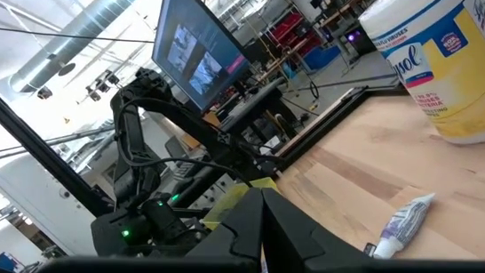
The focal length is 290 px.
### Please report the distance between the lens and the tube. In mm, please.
316

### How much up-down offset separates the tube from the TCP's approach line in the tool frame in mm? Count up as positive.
-136

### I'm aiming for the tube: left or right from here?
right

